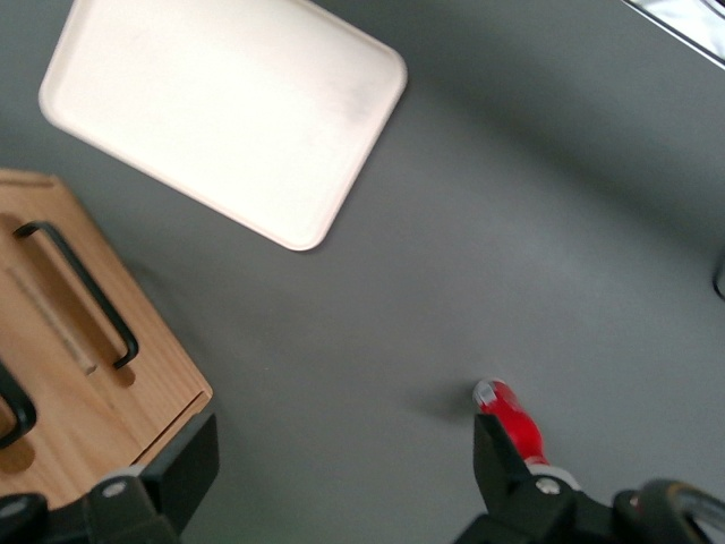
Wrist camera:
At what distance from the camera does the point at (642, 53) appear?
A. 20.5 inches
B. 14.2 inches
A
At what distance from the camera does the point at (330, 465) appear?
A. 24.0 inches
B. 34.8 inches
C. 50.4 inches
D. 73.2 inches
A
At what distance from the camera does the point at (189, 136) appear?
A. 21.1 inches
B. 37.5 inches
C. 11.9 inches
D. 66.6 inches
A
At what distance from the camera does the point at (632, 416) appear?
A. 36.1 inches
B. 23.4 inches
B
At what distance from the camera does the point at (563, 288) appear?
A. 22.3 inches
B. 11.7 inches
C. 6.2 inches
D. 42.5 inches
A
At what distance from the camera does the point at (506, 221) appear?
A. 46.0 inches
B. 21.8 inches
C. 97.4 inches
B
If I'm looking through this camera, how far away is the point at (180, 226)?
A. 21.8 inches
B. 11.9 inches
A
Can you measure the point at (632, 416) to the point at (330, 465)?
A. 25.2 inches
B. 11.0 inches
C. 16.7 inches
C
